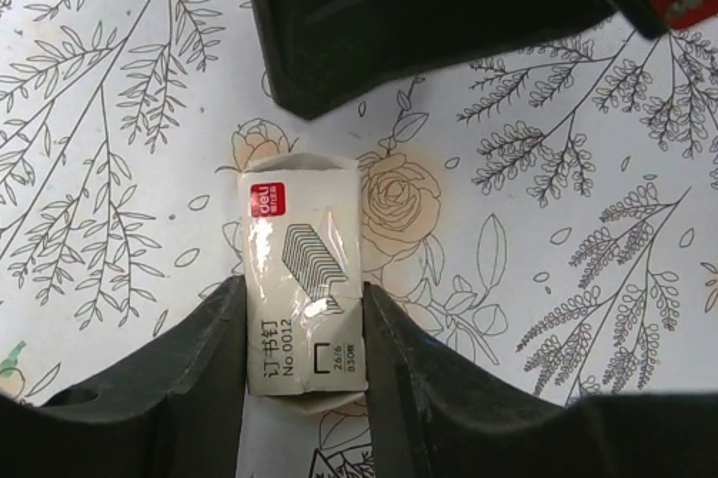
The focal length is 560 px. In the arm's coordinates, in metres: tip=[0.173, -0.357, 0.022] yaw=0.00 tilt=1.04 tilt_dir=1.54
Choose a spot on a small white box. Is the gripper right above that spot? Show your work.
Small white box: pixel (299, 197)
Where the gripper would land: (306, 295)
Gap right in the image ≈ -0.002 m
Gap up in the image ≈ 0.023 m
Image right, in the arm's axes = (cos(yaw), sin(yaw)) = (cos(0.00), sin(0.00)) = (1.000, 0.000)
Image up, in the arm's axes = (-sin(yaw), cos(yaw)) = (0.000, 1.000)
Move = gap right * image right + gap up * image up = -0.002 * (1.000, 0.000) + 0.023 * (0.000, 1.000) = (-0.002, 0.023) m
Target = tip + move = (0.173, -0.357) + (-0.002, 0.023) = (0.171, -0.334) m
Length of the move = sqrt((-0.002)^2 + 0.023^2) = 0.023 m
Lined up (within 0.02 m)? 0.023 >= 0.02, so no
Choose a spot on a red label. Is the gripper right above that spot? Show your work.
Red label: pixel (267, 197)
Where the gripper would land: (306, 295)
Gap right in the image ≈ -0.010 m
Gap up in the image ≈ 0.023 m
Image right, in the arm's axes = (cos(yaw), sin(yaw)) = (cos(0.00), sin(0.00)) = (1.000, 0.000)
Image up, in the arm's axes = (-sin(yaw), cos(yaw)) = (0.000, 1.000)
Move = gap right * image right + gap up * image up = -0.010 * (1.000, 0.000) + 0.023 * (0.000, 1.000) = (-0.010, 0.023) m
Target = tip + move = (0.173, -0.357) + (-0.010, 0.023) = (0.163, -0.334) m
Length of the move = sqrt((-0.010)^2 + 0.023^2) = 0.025 m
Lined up (within 0.02 m)? 0.025 >= 0.02, so no
